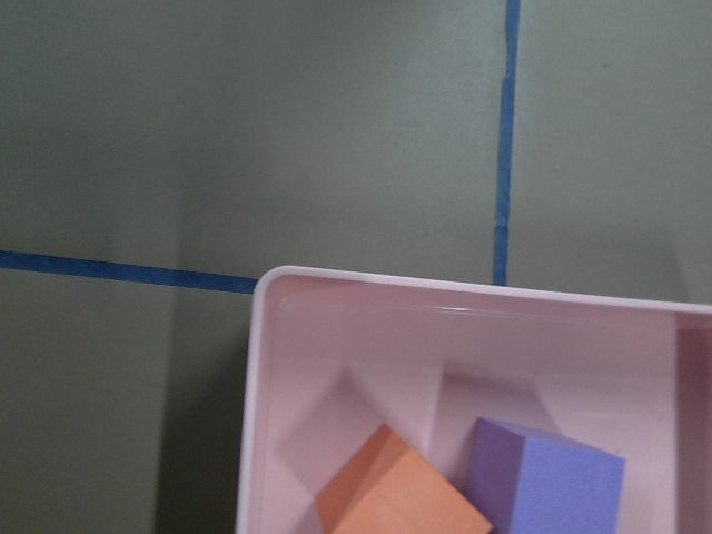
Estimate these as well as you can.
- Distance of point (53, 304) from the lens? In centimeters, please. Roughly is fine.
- 30 centimeters
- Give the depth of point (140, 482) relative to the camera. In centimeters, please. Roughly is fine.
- 30 centimeters
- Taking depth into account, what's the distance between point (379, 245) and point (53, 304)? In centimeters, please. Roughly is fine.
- 20 centimeters
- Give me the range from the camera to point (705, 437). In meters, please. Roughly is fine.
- 0.36 meters
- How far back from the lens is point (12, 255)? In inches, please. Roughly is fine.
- 12 inches
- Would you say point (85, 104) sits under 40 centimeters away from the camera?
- Yes
